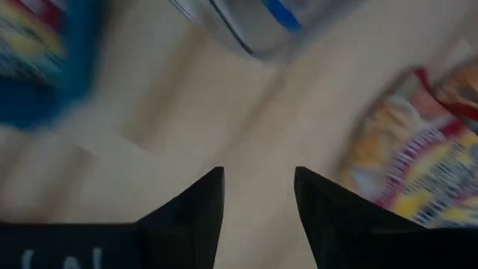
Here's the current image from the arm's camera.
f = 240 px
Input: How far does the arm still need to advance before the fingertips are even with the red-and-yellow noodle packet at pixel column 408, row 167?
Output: 0.110 meters
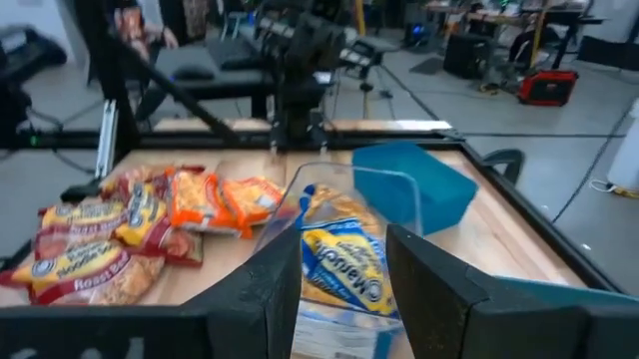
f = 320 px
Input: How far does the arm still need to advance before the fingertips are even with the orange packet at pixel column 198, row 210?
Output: 0.293 meters
